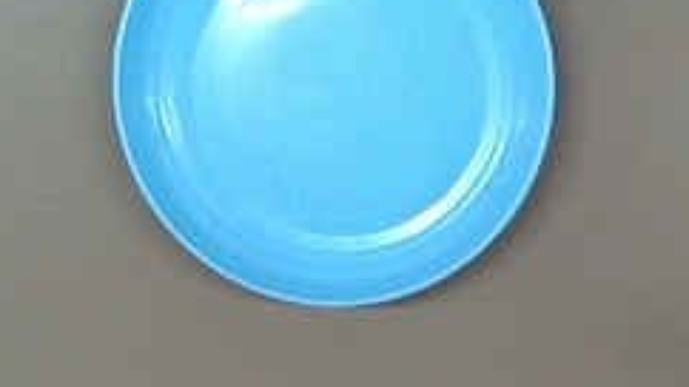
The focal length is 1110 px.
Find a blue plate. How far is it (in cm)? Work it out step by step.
Position in the image: (334, 52)
Edge pixels: (115, 83), (553, 83)
Size in pixels = 553 - 115 = 438 px
True size ≈ 20.0 cm
Depth = focal length × true size / size in pixels = 1110 × 20.0 / 438 = 50.7 cm
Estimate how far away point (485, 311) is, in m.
0.536
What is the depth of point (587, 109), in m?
0.517
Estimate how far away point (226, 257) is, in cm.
52.1
